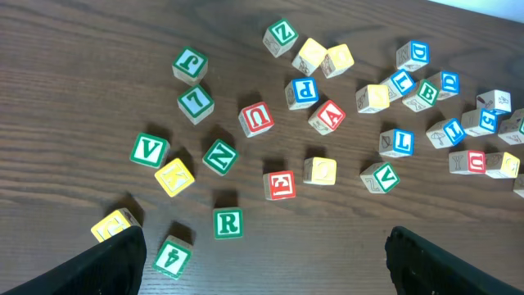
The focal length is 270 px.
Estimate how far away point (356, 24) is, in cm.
39.5
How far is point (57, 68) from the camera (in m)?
0.294
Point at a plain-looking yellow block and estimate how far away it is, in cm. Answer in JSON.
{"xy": [119, 220], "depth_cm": 25.7}
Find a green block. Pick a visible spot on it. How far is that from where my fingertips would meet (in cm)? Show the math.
Where the fingertips would meet: pixel (261, 242), depth ≈ 9.5 cm
Green block: pixel (228, 221), depth ≈ 28.1 cm
Forward = object depth - fingertip depth = 28.1 - 9.5 = 18.6 cm
Right of the fingertips ≈ -3.7 cm
Down from the fingertips ≈ 4.4 cm
Straight-line distance = √(forward² + right² + down²) = √(18.6² + (-3.7)² + 4.4²) = 19.5 cm
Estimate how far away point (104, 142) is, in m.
0.293
